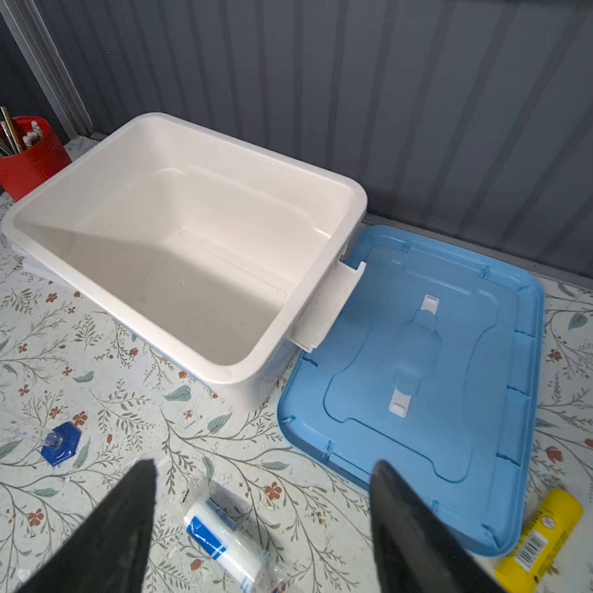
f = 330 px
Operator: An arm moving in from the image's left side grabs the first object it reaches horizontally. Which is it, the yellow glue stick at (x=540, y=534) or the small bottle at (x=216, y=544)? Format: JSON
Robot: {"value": "the small bottle"}
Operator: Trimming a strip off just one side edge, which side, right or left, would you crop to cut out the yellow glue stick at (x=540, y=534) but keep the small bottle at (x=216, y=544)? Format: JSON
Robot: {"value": "right"}
